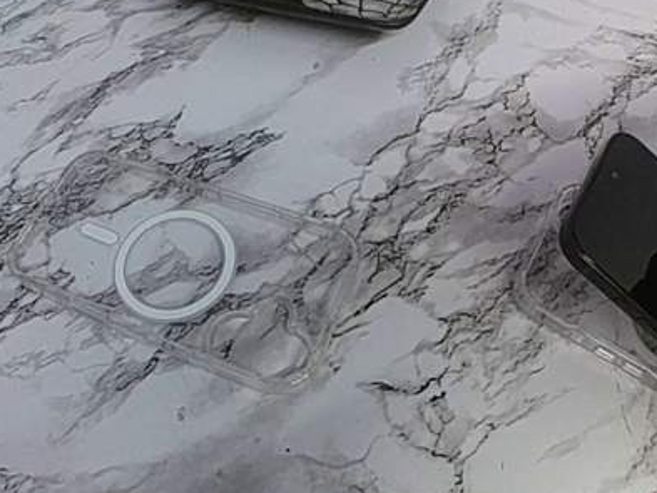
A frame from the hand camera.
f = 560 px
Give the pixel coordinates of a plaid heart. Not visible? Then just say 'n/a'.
n/a

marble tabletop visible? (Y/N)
Y

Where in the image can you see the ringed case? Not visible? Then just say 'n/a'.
(178, 269)

